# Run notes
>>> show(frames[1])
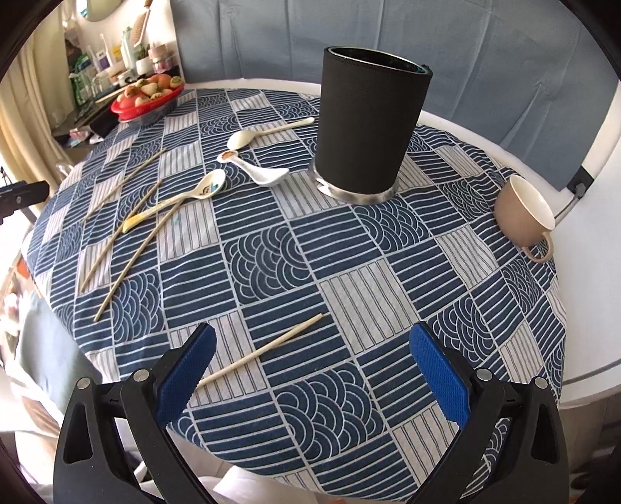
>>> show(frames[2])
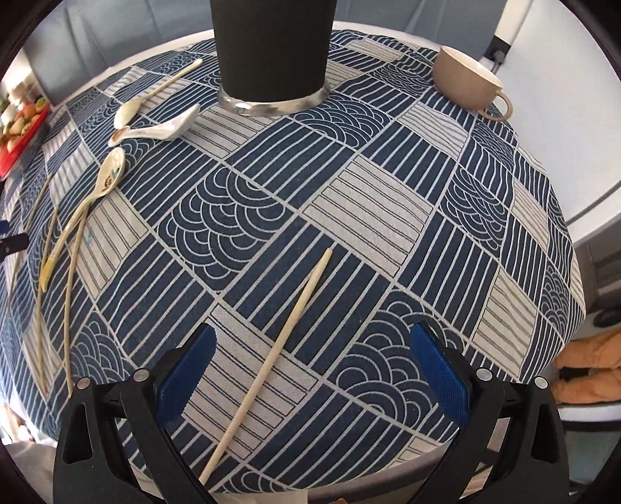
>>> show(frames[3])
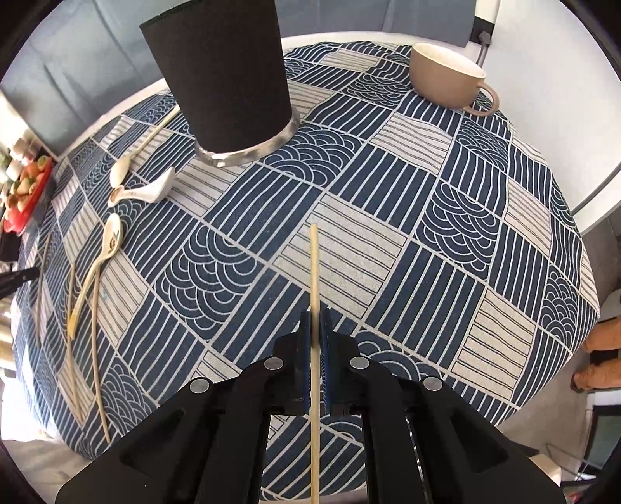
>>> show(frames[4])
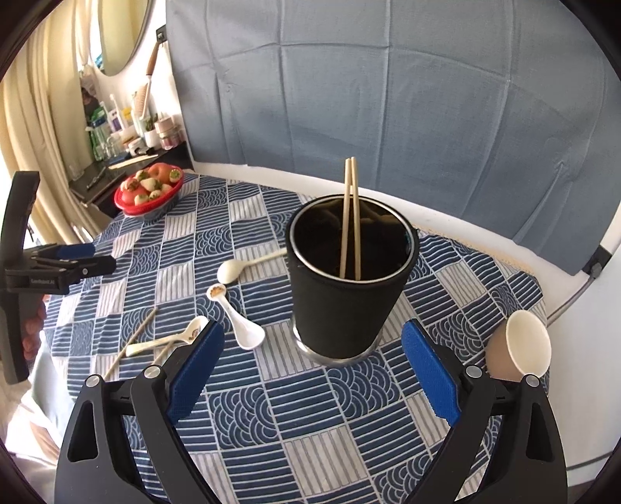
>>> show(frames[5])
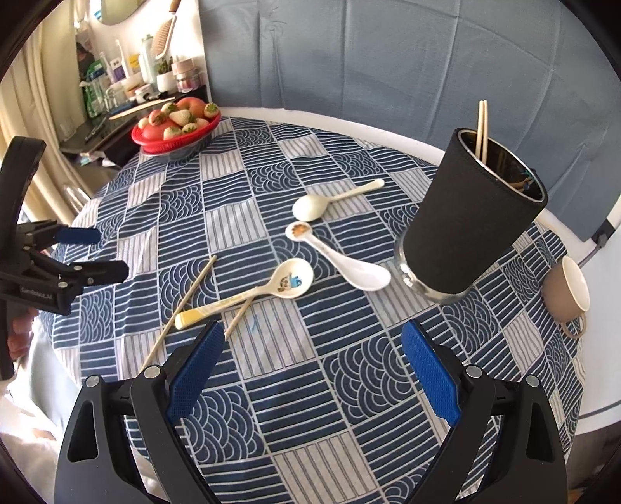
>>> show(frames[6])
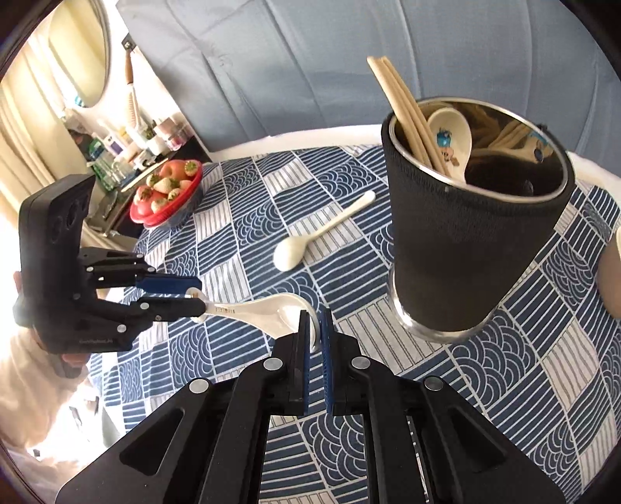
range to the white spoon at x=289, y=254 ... 274 mm
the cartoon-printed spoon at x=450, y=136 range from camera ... 126 mm
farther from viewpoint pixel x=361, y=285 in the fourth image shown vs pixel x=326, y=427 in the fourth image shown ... pixel x=326, y=427 in the fourth image shown
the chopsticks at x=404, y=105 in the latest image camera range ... 103 mm
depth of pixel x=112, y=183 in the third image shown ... 219 mm
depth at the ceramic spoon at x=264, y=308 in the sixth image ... 160 mm
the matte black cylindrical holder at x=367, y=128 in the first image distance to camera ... 192 mm
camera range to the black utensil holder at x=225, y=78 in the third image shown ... 130 mm
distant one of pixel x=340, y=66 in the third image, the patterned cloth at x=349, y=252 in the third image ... pixel x=340, y=66 in the third image
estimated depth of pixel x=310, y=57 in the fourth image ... 327 mm
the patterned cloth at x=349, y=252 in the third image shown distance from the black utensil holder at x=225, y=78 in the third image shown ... 161 mm
